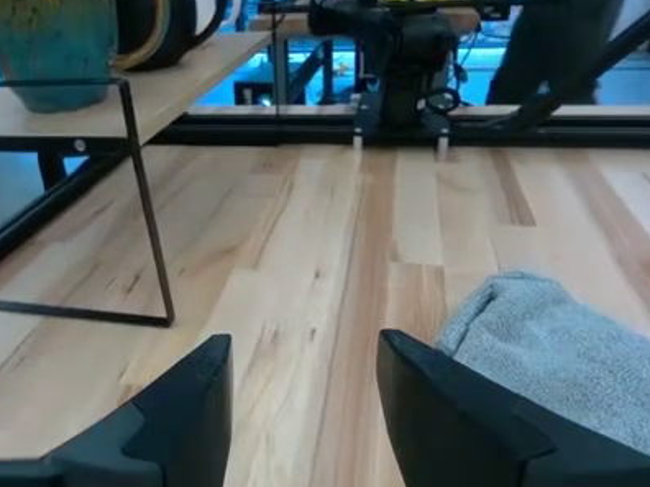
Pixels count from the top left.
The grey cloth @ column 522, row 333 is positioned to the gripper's right.
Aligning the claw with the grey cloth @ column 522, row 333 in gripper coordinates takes 15.9 centimetres right and 10.1 centimetres down.
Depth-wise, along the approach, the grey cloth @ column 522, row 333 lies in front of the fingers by 20.3 centimetres.
